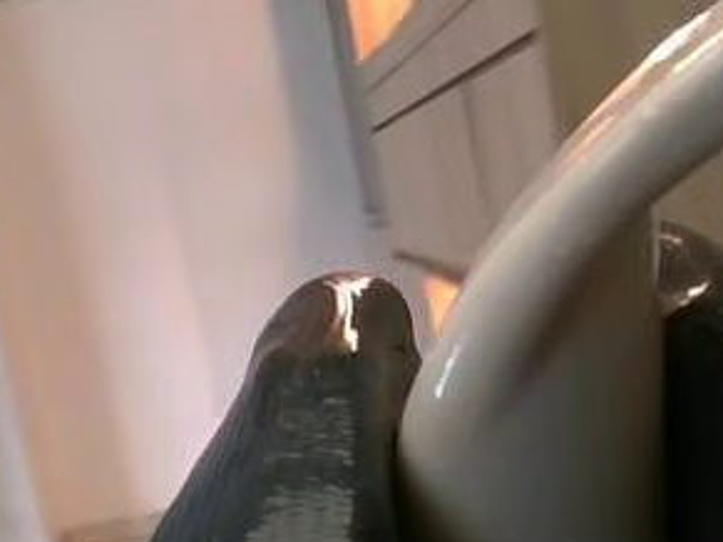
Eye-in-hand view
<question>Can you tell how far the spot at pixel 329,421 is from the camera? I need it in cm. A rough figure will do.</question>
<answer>6 centimeters</answer>
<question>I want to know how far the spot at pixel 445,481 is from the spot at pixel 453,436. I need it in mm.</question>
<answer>3 millimeters</answer>
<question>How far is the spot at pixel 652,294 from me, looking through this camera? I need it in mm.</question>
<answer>66 millimeters</answer>
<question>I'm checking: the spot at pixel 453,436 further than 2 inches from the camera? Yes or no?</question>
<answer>yes</answer>
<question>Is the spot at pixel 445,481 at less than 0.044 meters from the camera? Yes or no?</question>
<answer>no</answer>
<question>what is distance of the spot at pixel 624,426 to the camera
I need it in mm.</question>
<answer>65 millimeters</answer>
